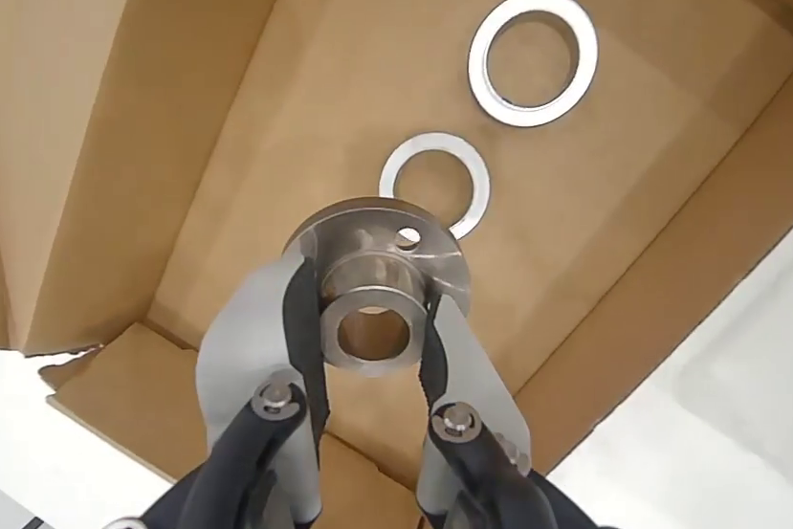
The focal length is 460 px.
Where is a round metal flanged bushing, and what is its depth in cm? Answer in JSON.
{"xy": [548, 6], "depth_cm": 17.2}
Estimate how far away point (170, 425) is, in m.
0.235
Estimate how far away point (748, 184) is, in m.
0.164
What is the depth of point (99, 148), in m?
0.186
